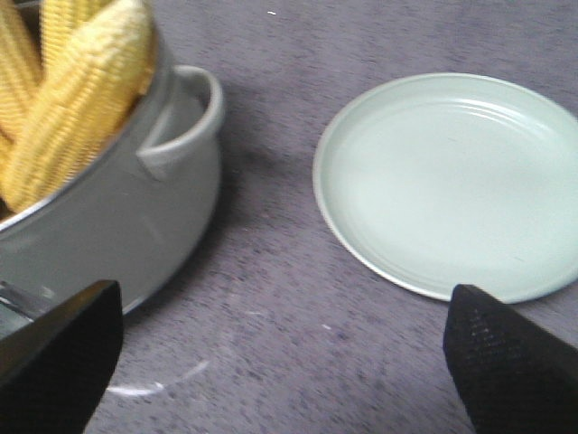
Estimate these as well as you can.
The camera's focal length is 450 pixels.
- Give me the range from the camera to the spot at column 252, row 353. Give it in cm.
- 30.0 centimeters.
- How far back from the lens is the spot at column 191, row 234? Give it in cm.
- 31.3 centimeters.
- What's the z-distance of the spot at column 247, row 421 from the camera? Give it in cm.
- 27.7 centimeters.
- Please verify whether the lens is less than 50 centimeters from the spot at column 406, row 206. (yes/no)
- Yes.
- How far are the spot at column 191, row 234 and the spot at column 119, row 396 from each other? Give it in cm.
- 11.6 centimeters.
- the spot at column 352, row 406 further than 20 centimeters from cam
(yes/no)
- Yes.
